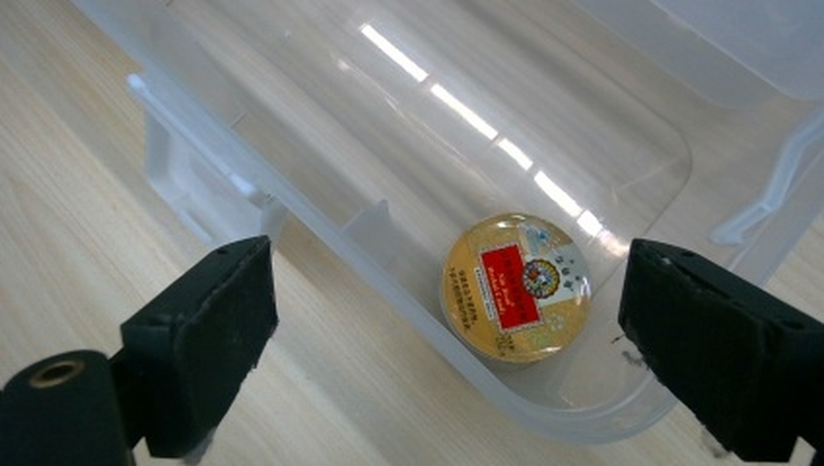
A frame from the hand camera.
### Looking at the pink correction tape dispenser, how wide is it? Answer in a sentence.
I can't spot any pink correction tape dispenser.

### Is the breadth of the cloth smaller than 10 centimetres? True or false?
I can't tell, because I don't see any cloth.

